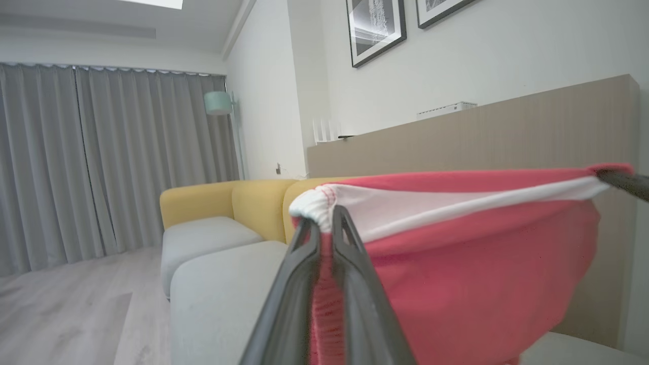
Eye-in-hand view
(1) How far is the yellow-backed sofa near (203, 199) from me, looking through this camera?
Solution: around 2.37 metres
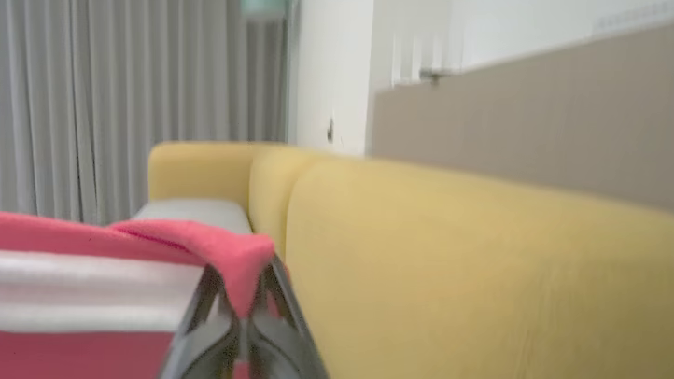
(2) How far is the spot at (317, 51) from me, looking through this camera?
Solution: around 2.52 metres
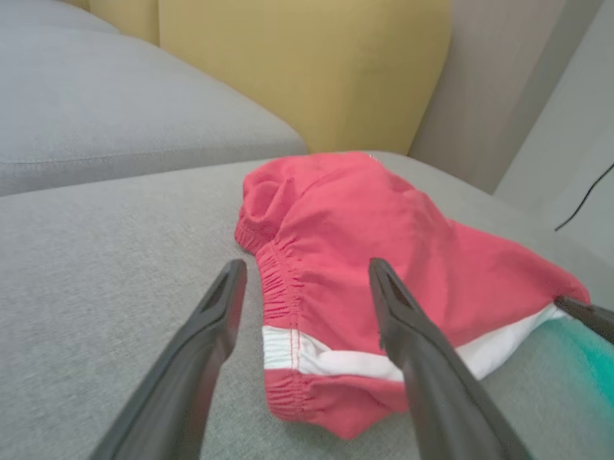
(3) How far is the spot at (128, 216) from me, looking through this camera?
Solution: around 0.26 metres
